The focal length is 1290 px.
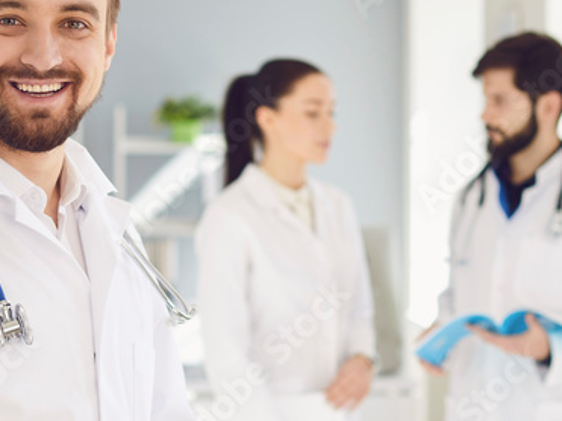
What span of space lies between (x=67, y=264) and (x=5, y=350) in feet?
0.44

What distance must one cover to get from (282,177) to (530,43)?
2.16 ft

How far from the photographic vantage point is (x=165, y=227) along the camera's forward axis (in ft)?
20.1

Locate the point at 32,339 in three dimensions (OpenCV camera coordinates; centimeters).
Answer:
(-26, 14, 138)

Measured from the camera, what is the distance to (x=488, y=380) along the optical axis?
2951 millimetres

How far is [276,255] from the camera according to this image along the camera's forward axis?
2963 mm

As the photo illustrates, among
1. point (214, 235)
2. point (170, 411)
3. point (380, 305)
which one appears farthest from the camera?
point (380, 305)

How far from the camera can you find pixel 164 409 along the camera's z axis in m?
1.70

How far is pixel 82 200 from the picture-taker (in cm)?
156

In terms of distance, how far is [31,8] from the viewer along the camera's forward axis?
143 cm

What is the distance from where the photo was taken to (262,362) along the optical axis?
2.93 meters

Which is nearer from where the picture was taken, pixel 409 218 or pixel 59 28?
pixel 59 28

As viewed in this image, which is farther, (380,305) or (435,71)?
(435,71)

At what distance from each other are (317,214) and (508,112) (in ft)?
1.67

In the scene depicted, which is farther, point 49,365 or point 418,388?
point 418,388

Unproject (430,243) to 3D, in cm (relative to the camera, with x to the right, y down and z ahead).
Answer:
(70, 15, 597)

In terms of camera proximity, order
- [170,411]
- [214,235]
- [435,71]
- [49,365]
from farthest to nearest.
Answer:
[435,71] > [214,235] > [170,411] > [49,365]

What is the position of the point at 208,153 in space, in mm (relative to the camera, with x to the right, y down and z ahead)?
(-351, -276, 6272)

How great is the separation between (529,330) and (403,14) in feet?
12.7

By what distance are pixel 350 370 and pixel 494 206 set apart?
20.2 inches

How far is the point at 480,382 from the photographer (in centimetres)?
297

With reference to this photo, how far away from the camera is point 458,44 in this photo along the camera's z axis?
19.8 feet

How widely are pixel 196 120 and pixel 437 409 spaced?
5.75 ft
